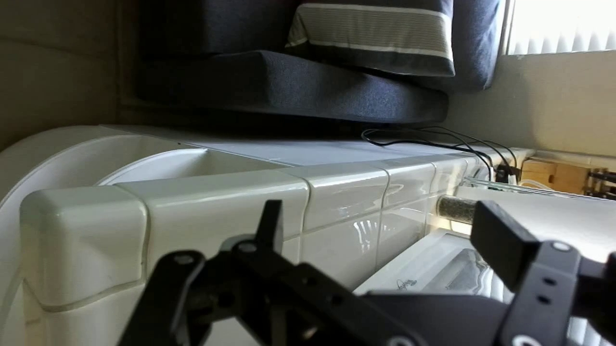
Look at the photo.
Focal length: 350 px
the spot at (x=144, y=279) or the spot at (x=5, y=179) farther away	the spot at (x=5, y=179)
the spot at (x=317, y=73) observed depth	75.9 cm
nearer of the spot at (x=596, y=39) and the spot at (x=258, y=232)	the spot at (x=258, y=232)
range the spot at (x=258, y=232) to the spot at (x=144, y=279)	14.6 cm
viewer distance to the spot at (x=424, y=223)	58.1 cm
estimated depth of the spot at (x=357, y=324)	7.4 cm
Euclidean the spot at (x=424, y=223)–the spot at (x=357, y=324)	54.0 cm
